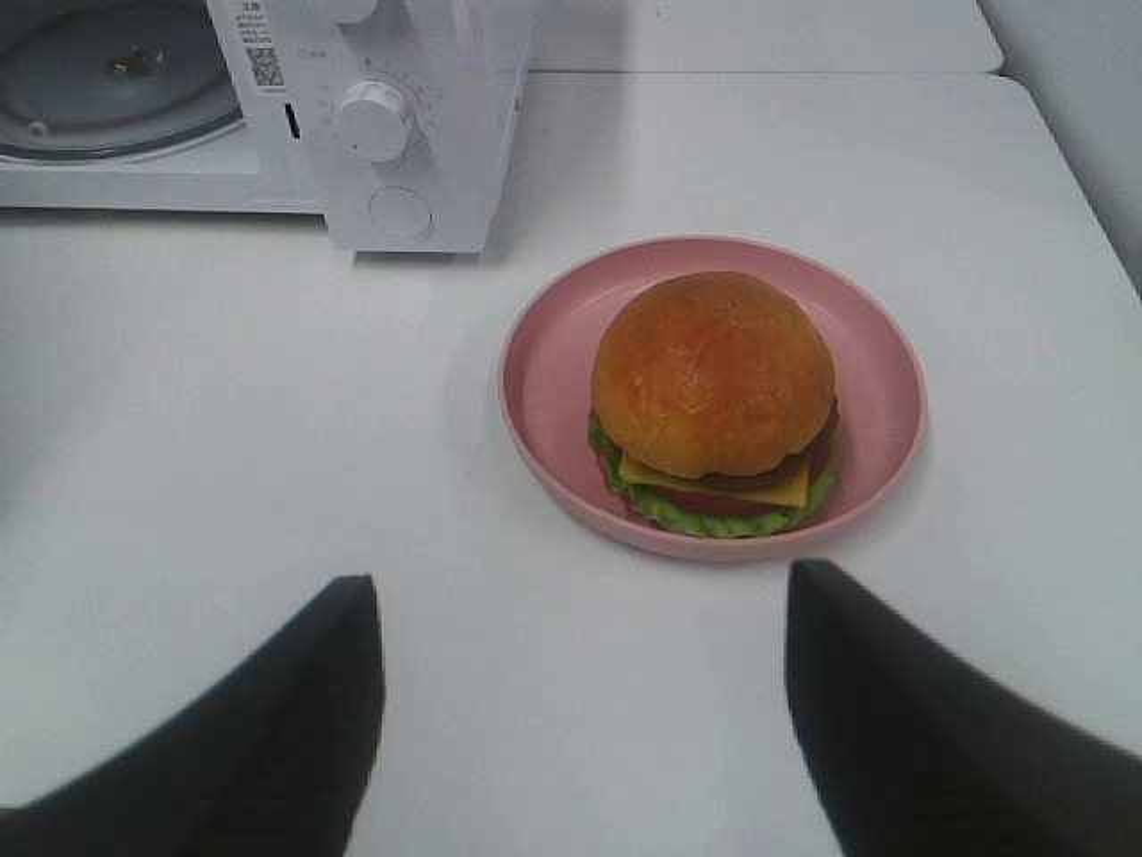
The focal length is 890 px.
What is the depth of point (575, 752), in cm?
34.9
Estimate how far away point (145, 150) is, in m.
0.554
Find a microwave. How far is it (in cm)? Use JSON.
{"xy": [363, 115], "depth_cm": 44.4}
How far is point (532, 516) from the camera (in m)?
0.422
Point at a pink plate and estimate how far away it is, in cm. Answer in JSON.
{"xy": [554, 343], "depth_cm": 48.3}
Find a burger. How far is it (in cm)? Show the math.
Position in the image: (716, 420)
Opposite edges: (714, 272), (714, 536)
Size in the image = 536 − 272 = 264 px
Physical size ≈ 11.3 cm
Depth = focal length × physical size ÷ size in the image = 890 × 11.3 ÷ 264 = 38.1 cm
